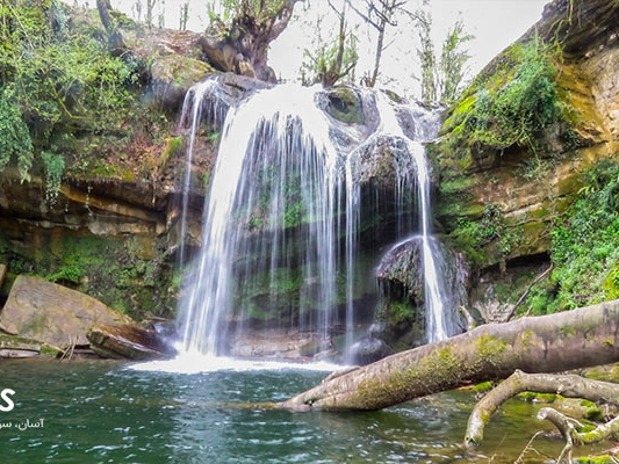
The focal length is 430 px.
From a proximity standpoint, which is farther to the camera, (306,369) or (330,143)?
(330,143)

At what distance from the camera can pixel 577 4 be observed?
387 inches

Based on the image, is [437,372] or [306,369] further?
[306,369]

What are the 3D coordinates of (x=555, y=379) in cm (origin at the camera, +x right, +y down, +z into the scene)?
(176, 106, 313)

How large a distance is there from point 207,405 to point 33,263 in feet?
32.5

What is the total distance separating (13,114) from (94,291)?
5.33m

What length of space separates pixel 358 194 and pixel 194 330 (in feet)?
19.3

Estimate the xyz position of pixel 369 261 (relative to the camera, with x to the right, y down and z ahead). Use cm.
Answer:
(172, 84, 1239)

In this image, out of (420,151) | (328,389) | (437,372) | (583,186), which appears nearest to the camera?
(437,372)

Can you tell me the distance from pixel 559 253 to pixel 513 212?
155cm

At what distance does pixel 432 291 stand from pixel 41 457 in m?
8.86

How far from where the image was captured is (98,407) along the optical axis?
5273mm

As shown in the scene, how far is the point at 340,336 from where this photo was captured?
39.8 ft

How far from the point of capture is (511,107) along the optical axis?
1047 cm

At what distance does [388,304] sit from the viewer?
36.7ft

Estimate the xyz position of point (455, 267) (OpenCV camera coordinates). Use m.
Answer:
(3.72, 0.90, 11.10)

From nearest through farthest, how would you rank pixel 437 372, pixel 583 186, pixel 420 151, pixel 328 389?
pixel 437 372 → pixel 328 389 → pixel 583 186 → pixel 420 151

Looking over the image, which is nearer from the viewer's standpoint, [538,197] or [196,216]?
[538,197]

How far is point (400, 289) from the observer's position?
10983 mm

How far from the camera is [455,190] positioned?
1160 cm

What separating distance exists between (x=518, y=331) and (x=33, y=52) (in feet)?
38.4

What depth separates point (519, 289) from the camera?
1044 cm

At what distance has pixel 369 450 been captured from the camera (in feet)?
12.3
